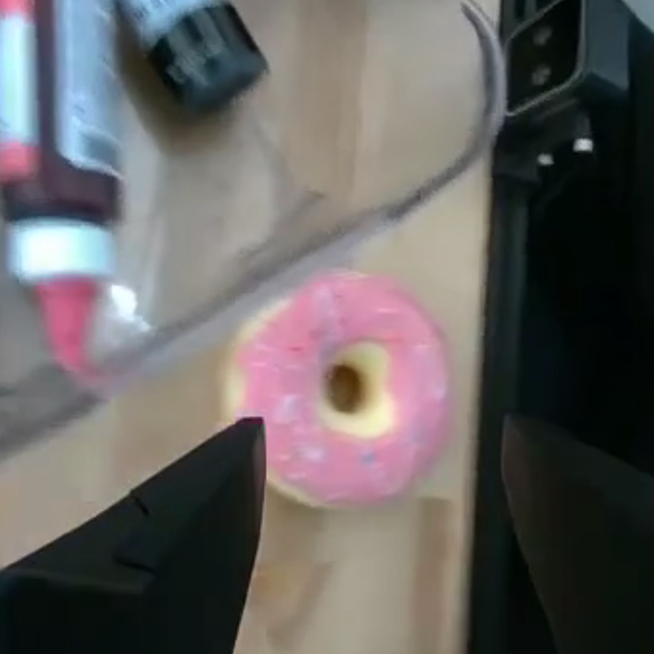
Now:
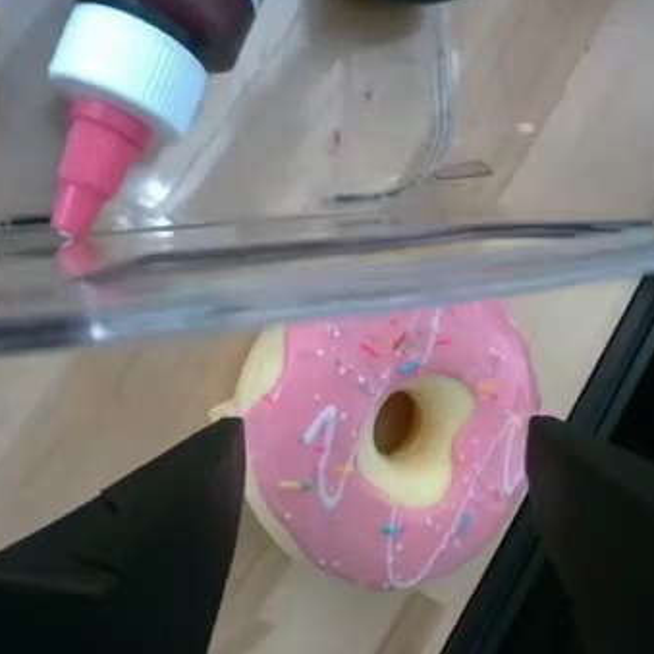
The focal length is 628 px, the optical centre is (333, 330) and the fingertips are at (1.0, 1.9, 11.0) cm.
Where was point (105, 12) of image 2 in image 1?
[24, 225]
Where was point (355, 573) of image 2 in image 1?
[359, 496]
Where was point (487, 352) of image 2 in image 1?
[379, 312]
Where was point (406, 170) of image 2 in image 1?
[272, 219]
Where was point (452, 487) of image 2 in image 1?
[398, 411]
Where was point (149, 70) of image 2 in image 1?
[68, 248]
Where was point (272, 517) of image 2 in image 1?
[286, 484]
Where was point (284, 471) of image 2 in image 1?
[276, 449]
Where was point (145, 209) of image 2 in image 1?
[124, 322]
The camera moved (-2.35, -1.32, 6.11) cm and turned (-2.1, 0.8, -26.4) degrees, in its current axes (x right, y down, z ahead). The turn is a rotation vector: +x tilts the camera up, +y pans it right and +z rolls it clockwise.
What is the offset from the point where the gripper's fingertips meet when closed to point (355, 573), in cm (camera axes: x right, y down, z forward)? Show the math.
Same point in image 1: (359, 496)
Lens distortion: small
Corrected for the turn = (359, 496) rotated by (2.1, -0.8, 26.4) degrees = (280, 465)
Disparity in y = 465 - 573 = -108 px
Pixels from centre = 465 - 330 = 135 px
Depth = (focal length * move down - pixels from centre * move ahead) / disparity = (628 * (-1.32) - 135 * 6.11) / (-108) = (-828.96 - 824.85) / (-108) = -1653.81 / (-108) = 15.3 cm
Right of the camera = (x - centre x) * depth / focal length = (355 - 333) * 15.3 / 628 = 0.5 cm
Down from the camera = (y - centre y) * depth / focal length = (573 - 330) * 15.3 / 628 = 5.9 cm
Offset = (right, down, depth) - fingertips = (0.5, 5.9, 15.3) - (1.0, 1.9, 11.0) = (-0.5, 4.0, 4.3) cm
Would closing now pinch that exact spot? no
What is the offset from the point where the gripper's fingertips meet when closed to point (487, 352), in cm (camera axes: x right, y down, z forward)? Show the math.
Same point in image 1: (379, 312)
Lens distortion: small
Corrected for the turn = (379, 312) rotated by (2.1, -0.8, 26.4) degrees = (379, 310)
Disparity in x = 379 - 487 = -108 px
Pixels from centre = 379 - 333 = 46 px
Depth = (focal length * move right - pixels from centre * move ahead) / disparity = (628 * (-2.35) - 46 * 6.11) / (-108) = (-1475.8 - 281.06) / (-108) = -1756.86 / (-108) = 16.3 cm
Right of the camera = (x - centre x) * depth / focal length = (487 - 333) * 16.3 / 628 = 4.0 cm
Down from the camera = (y - centre y) * depth / focal length = (352 - 330) * 16.3 / 628 = 0.6 cm
Offset = (right, down, depth) - fingertips = (4.0, 0.6, 16.3) - (1.0, 1.9, 11.0) = (3.0, -1.3, 5.3) cm
Would closing now pinch that exact spot? no
